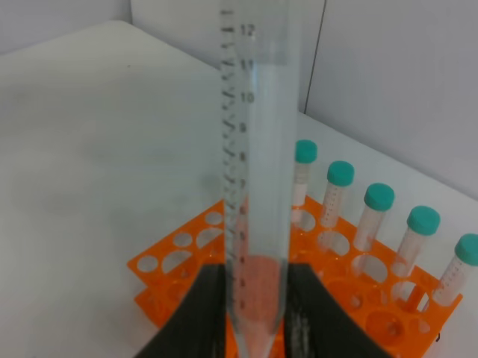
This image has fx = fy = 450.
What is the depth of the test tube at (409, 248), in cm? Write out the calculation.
Physical span ≈ 6.0 cm
Endpoints: (396, 275), (430, 208)
Apparent span = √((430 - 396)² + (275 - 208)²) = 75 px
Distance from the camera = focal length · physical span / apparent span = 450 · 6.0 / 75 = 36.0 cm
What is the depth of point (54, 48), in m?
0.72
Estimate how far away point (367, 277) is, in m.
0.39
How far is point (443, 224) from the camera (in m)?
0.49
